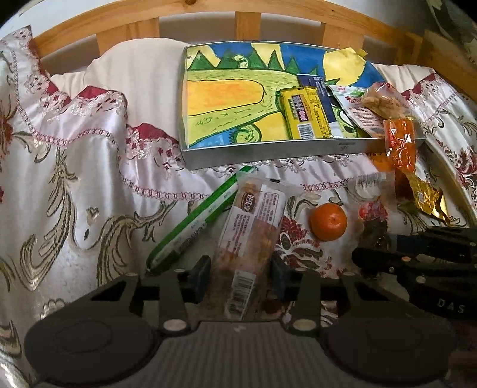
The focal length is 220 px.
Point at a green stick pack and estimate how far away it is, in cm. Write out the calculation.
Position in the image: (197, 224)
Edges: (186, 217), (201, 232)
Span in the image = √((201 - 186)² + (232 - 217)²) = 21 px
Physical span ≈ 1.8 cm
Distance from the camera = focal length · physical span / span in the image = 220 · 1.8 / 21 = 18.9 cm
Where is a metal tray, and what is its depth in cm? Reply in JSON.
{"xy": [268, 152], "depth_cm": 22.9}
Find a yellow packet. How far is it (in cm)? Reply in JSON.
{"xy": [307, 116], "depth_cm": 25.1}
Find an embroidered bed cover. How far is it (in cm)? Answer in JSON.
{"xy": [74, 155], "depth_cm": 15.8}
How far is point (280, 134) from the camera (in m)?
0.259
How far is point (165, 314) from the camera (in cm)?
6.3
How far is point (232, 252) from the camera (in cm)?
14.7
